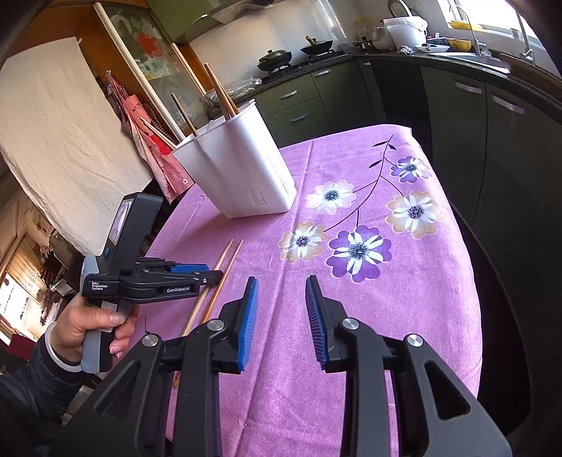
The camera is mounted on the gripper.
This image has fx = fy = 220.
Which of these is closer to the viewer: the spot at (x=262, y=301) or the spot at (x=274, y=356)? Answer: The spot at (x=274, y=356).
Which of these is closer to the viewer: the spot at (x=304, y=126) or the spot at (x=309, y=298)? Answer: The spot at (x=309, y=298).
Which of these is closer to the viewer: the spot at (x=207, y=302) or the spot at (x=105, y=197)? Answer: The spot at (x=207, y=302).
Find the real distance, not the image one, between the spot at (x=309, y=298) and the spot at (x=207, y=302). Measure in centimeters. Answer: 20.6 cm.
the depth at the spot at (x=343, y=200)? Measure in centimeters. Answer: 28.5 cm.
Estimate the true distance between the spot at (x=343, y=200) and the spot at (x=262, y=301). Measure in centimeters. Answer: 16.9 cm.
